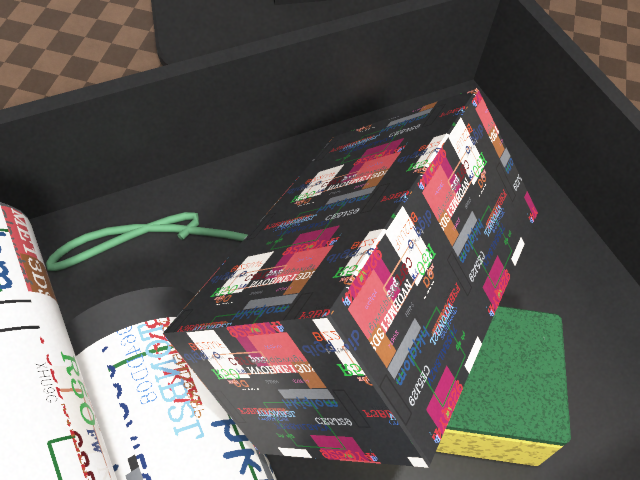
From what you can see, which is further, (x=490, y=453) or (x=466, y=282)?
(x=490, y=453)

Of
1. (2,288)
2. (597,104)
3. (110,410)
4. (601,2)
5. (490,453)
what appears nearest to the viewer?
(2,288)

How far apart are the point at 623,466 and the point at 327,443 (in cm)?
16.9

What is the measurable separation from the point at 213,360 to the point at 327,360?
4.9cm

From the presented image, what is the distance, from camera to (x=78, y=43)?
0.446m

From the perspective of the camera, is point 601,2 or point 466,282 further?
point 601,2

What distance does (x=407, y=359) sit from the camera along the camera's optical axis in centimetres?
20.1

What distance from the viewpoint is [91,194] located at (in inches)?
14.65

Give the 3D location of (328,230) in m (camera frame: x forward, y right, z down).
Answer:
(0.224, 0.003, -0.003)

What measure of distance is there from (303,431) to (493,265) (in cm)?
9.1

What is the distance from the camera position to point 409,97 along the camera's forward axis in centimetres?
43.0

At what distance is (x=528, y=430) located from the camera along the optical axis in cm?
27.8

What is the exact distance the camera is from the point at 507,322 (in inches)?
12.00

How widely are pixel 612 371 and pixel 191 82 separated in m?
0.256

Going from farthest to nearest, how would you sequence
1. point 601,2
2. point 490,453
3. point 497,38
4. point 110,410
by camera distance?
1. point 601,2
2. point 497,38
3. point 490,453
4. point 110,410

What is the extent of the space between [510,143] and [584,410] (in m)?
0.168

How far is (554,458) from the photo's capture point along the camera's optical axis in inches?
12.30

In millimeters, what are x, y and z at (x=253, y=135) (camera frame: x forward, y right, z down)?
(392, -39, -61)

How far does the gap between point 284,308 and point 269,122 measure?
0.214 metres

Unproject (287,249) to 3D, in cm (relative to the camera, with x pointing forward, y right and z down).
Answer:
(23.0, -1.1, 0.3)

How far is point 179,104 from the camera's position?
347 mm

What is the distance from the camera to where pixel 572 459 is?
31.3 cm
